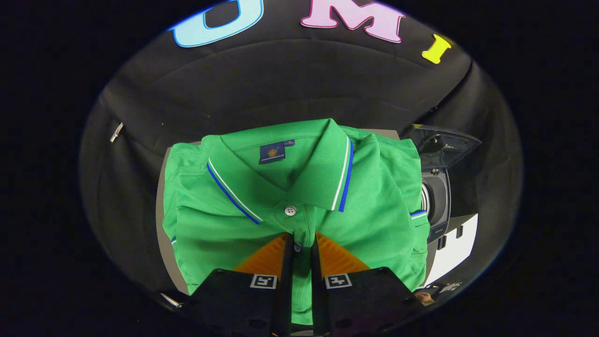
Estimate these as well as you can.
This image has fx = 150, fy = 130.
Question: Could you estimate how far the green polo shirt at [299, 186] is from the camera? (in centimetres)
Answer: 14.4 cm

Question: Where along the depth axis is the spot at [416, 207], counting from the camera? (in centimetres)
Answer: 14.8 cm

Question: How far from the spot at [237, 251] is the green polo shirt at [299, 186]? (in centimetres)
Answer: 9.8 cm

